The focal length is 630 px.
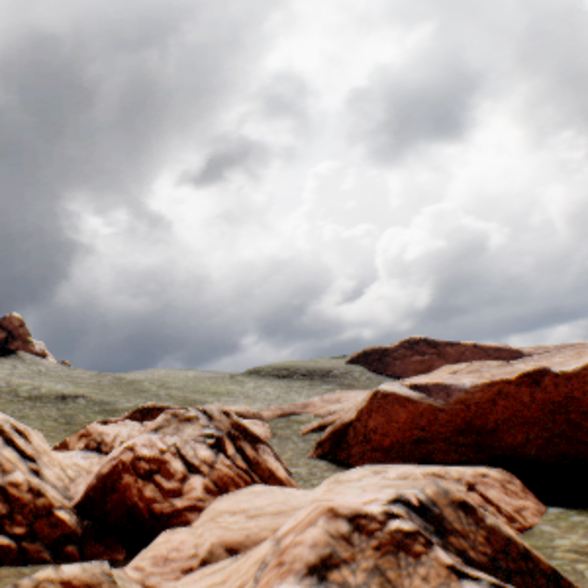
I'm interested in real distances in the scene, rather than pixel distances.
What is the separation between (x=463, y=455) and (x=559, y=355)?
104 feet

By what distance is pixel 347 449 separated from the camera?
52.2m

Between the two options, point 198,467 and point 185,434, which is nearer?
point 198,467

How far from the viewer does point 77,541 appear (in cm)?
3100

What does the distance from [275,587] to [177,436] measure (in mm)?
23622

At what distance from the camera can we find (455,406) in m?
49.8

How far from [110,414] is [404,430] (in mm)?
31635

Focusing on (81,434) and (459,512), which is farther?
(81,434)

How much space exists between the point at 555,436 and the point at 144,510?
101ft

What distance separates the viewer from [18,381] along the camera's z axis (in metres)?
76.3

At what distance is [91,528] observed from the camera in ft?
107

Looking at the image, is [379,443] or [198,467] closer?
[198,467]

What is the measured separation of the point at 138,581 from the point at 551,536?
2160 cm

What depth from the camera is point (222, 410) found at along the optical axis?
4494 centimetres

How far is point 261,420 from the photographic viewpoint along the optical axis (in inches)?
2561

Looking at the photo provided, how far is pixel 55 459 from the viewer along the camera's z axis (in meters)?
38.9

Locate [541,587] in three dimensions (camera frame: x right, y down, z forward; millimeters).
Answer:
(6248, 7642, 19924)

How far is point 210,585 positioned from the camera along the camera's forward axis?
21027 mm

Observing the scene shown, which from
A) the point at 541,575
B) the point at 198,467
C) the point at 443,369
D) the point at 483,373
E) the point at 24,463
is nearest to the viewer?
the point at 541,575

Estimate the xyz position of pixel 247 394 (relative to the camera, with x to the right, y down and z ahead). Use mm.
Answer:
(-6578, 12391, 81660)

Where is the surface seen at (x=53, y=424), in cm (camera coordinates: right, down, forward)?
(-2412, 1301, 6138)

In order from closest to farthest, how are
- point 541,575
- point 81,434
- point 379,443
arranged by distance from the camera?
1. point 541,575
2. point 81,434
3. point 379,443

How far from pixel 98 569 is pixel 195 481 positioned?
1139cm
